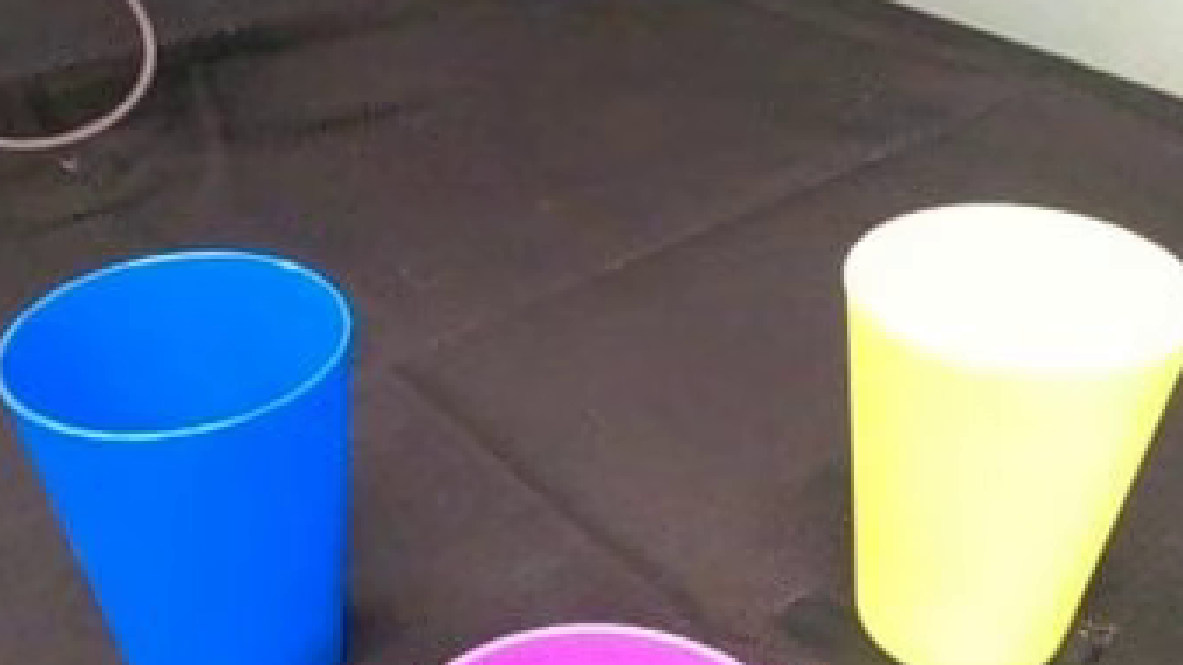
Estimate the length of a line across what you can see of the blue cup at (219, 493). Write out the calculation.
True span ≈ 5.3 cm
Edges: (47, 493), (348, 493)
Apparent span = 348 − 47 = 301 px
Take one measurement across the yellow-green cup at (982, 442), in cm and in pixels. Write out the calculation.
True span ≈ 5.3 cm
Edges: (852, 442), (1149, 442)
Apparent span = 1149 − 852 = 297 px
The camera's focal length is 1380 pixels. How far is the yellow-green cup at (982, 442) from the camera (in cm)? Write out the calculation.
Depth = focal length × true span ÷ apparent span = 1380 × 5.3 ÷ 297 = 24.6 cm
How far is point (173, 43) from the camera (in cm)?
59.8
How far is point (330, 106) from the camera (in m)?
0.537
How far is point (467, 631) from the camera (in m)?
0.302
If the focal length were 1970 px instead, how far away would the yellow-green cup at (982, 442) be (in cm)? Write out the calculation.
Depth = focal length × true span ÷ apparent span = 1970 × 5.3 ÷ 297 = 35.2 cm
